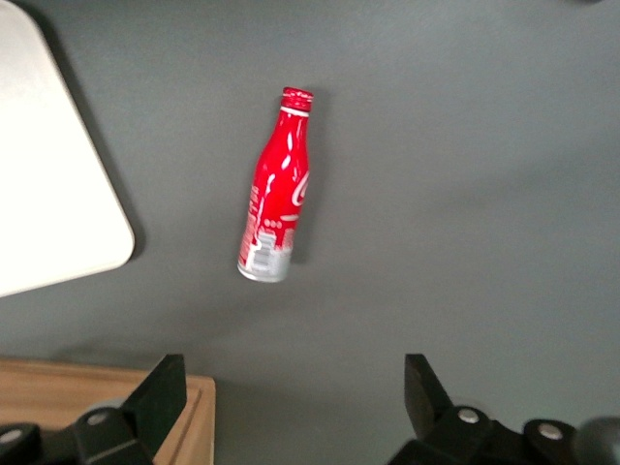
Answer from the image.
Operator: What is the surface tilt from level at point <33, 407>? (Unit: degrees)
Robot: 89
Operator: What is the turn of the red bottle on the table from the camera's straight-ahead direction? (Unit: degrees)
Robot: 13
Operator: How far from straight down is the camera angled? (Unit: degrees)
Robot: 20
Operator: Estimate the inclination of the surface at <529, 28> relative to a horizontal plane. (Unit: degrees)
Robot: 0
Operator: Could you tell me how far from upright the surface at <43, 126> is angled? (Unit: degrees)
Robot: 89
